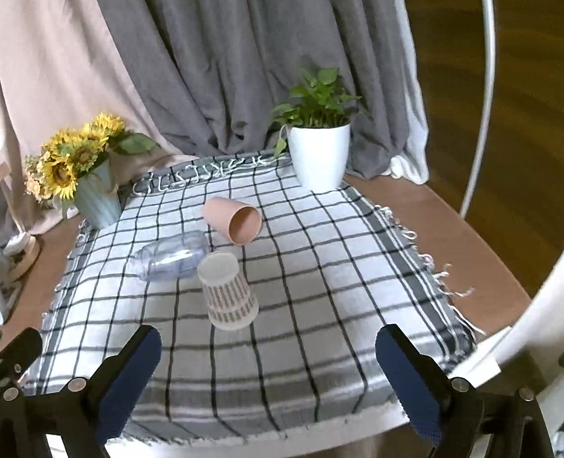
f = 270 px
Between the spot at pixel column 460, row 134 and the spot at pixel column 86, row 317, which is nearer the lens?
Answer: The spot at pixel column 86, row 317
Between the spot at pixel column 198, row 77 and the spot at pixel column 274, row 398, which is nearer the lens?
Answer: The spot at pixel column 274, row 398
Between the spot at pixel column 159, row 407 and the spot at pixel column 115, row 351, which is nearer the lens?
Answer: The spot at pixel column 159, row 407
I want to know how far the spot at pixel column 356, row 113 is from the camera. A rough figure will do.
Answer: 596 mm
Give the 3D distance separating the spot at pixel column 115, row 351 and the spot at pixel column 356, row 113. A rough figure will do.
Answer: 682 mm
